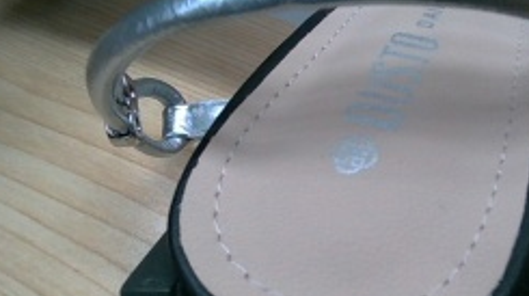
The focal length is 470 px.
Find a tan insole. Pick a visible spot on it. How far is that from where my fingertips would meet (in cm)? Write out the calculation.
Where the fingertips would meet: at (361, 236), depth ≈ 11.2 cm
Tan insole: at (355, 193), depth ≈ 7.0 cm
Ahead = object depth − fingertip depth = 7.0 − 11.2 = -4.2 cm
Right of the fingertips ≈ -0.4 cm
Down from the fingertips ≈ -0.9 cm
Total distance = √(ahead² + right² + down²) = √((-4.2)² + (-0.4)² + (-0.9)²) = 4.3 cm
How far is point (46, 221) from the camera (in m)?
0.13
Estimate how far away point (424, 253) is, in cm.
6.2
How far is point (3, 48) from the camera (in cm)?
17.6
